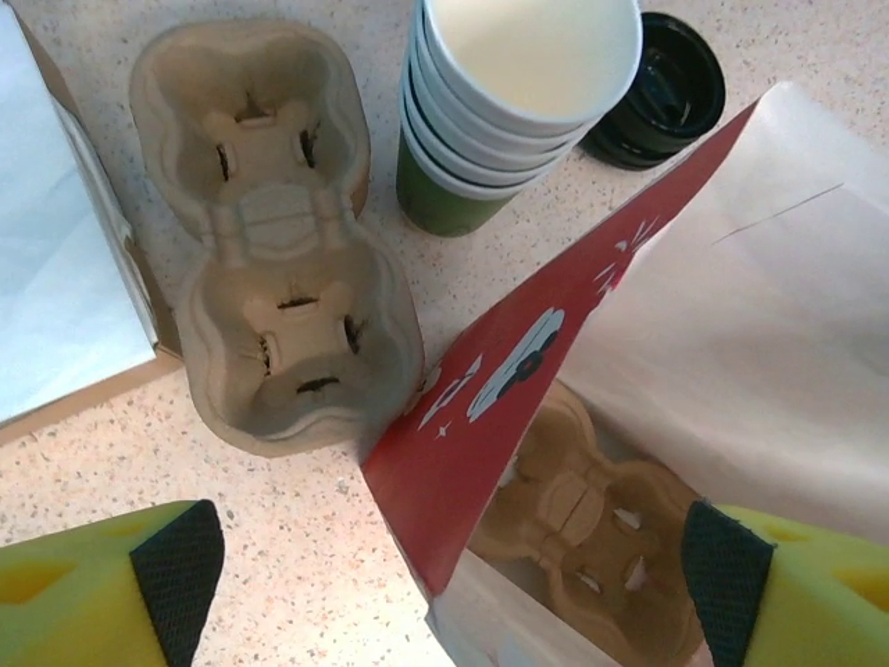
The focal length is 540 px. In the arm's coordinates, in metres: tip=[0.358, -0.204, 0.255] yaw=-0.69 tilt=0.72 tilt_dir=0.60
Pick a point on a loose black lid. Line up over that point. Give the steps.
Loose black lid: pixel (660, 91)
Going straight down, the gripper lands at: (358, 474)
Gap right in the picture ≈ 0.189 m
Gap up in the picture ≈ 0.255 m
Picture right, in the arm's axes = (cos(yaw), sin(yaw)) = (cos(-0.69), sin(-0.69)) = (0.771, -0.637)
Picture up, in the arm's axes = (-sin(yaw), cos(yaw)) = (0.637, 0.771)
Move = gap right × picture right + gap up × picture up = 0.189 × (0.771, -0.637) + 0.255 × (0.637, 0.771) = (0.308, 0.076) m
Goal = tip + move = (0.358, -0.204) + (0.308, 0.076) = (0.666, -0.128) m
Distance to move = √(0.308² + 0.076²) = 0.317 m
Lined up before the move (within 0.02 m)? 0.317 ≥ 0.02, so no
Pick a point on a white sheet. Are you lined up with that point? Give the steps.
White sheet: pixel (56, 278)
Going straight down, the gripper lands at: (358, 474)
Gap right in the picture ≈ -0.149 m
Gap up in the picture ≈ 0.091 m
Picture right, in the arm's axes = (cos(yaw), sin(yaw)) = (cos(-0.69), sin(-0.69)) = (0.771, -0.637)
Picture up, in the arm's axes = (-sin(yaw), cos(yaw)) = (0.637, 0.771)
Move = gap right × picture right + gap up × picture up = -0.149 × (0.771, -0.637) + 0.091 × (0.637, 0.771) = (-0.057, 0.165) m
Goal = tip + move = (0.358, -0.204) + (-0.057, 0.165) = (0.301, -0.039) m
Distance to move = √((-0.057)² + 0.165²) = 0.175 m
Lined up (within 0.02 m)? 0.175 ≥ 0.02, so no
